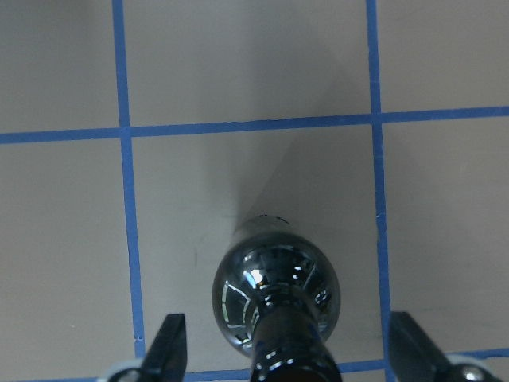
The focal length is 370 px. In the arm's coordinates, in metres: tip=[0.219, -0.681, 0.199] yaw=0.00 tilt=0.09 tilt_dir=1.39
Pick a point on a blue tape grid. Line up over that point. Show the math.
Blue tape grid: at (124, 133)
Spot straight below the gripper: (285, 324)
Error right in the picture: about -0.135 m
Error up in the picture: about 0.110 m
Picture right, in the arm's axes = (cos(yaw), sin(yaw)) = (cos(0.00), sin(0.00)) = (1.000, 0.000)
Picture up, in the arm's axes = (-sin(yaw), cos(yaw)) = (0.000, 1.000)
Move = error right * picture right + error up * picture up = -0.135 * (1.000, 0.000) + 0.110 * (0.000, 1.000) = (-0.135, 0.110) m
New position = tip + move = (0.219, -0.681) + (-0.135, 0.110) = (0.084, -0.571) m
Length of the move = sqrt((-0.135)^2 + 0.110^2) = 0.174 m
Lined up before moving (within 0.02 m)? 0.174 >= 0.02, so no
